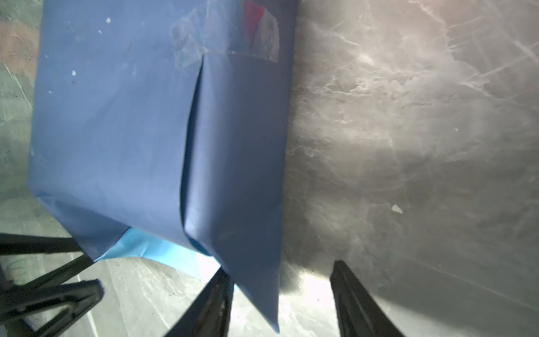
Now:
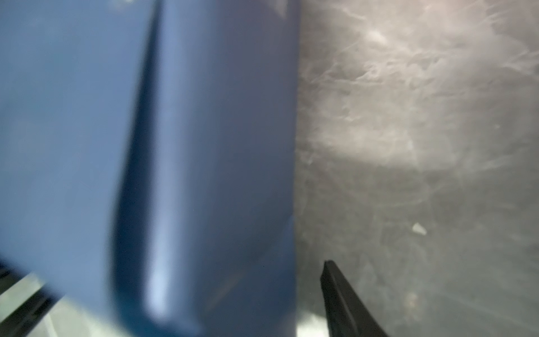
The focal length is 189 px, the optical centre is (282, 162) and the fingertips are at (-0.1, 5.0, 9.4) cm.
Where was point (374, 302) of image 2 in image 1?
[360, 268]
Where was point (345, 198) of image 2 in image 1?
[339, 184]
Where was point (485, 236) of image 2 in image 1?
[447, 214]
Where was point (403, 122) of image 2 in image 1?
[385, 125]
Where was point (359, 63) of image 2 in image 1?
[352, 79]
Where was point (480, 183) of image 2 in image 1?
[443, 173]
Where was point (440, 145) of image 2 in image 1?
[413, 143]
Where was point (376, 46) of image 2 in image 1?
[365, 66]
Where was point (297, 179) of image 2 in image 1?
[301, 169]
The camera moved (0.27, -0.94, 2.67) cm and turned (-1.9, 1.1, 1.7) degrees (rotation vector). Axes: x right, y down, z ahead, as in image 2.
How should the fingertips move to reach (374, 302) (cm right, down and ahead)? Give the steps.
Same point in image 1: (360, 268)
Lens distortion: small
With the camera's turn undone = (360, 268) rotated by (1.9, -1.1, -1.7) degrees = (357, 257)
Shift in y = 257 − 302 = -45 px
Pixels from centre = 257 − 162 = 95 px
Depth = (focal length × move down − pixels from centre × move ahead) ÷ shift = (189 × (-0.94) − 95 × 2.67) ÷ (-45) = (-177.66 − 253.65) ÷ (-45) = -431.31 ÷ (-45) = 9.6 cm
Right of the camera ≈ 4.7 cm
Down from the camera ≈ 6.7 cm
Offset = (right, down, depth) − fingertips = (4.7, 6.7, 9.6) − (-0.1, 5.0, 9.4) = (4.8, 1.7, 0.2) cm
Is that point where the fingertips would close? maybe
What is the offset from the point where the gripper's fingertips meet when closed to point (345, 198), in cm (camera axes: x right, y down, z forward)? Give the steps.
Same point in image 1: (339, 184)
Lens distortion: small
With the camera's turn undone = (339, 184) rotated by (1.9, -1.1, -1.7) degrees = (335, 176)
Shift in y = 176 − 198 = -22 px
Pixels from centre = 176 − 162 = 14 px
Depth = (focal length × move down − pixels from centre × move ahead) ÷ shift = (189 × (-0.94) − 14 × 2.67) ÷ (-22) = (-177.66 − 37.38) ÷ (-22) = -215.04 ÷ (-22) = 9.8 cm
Right of the camera ≈ 3.3 cm
Down from the camera ≈ 1.7 cm
Offset = (right, down, depth) − fingertips = (3.3, 1.7, 9.8) − (-0.1, 5.0, 9.4) = (3.4, -3.3, 0.4) cm
Is that point where the fingertips would close? no
